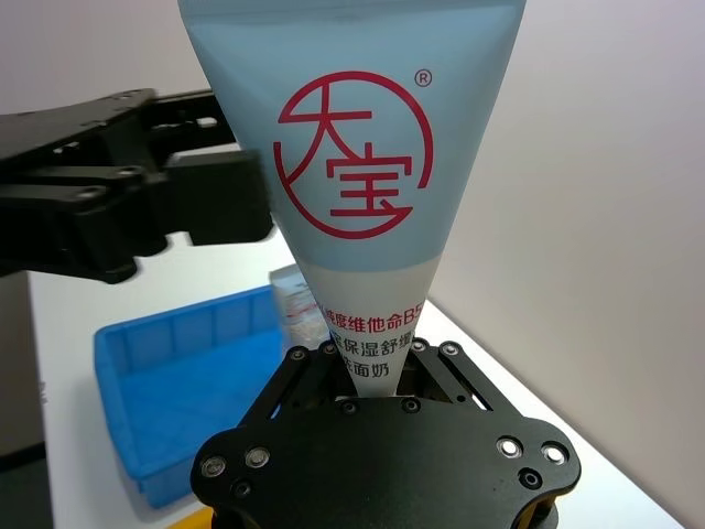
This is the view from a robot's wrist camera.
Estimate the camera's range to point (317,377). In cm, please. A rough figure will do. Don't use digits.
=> fifteen centimetres
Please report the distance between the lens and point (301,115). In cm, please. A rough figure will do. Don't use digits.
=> nine centimetres
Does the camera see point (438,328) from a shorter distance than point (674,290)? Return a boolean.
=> false
